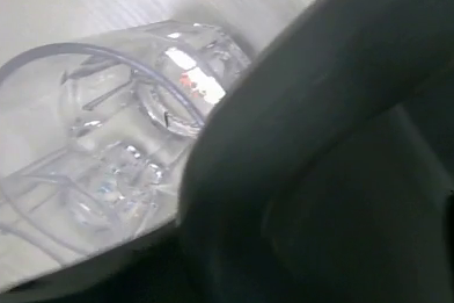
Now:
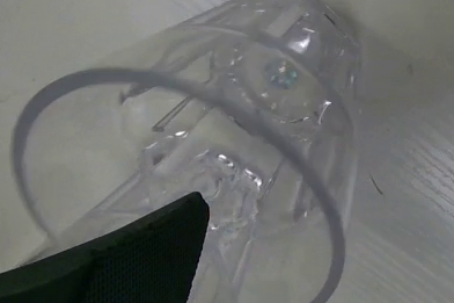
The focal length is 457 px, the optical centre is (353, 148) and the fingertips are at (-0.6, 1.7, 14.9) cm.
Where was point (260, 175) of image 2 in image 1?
[161, 167]
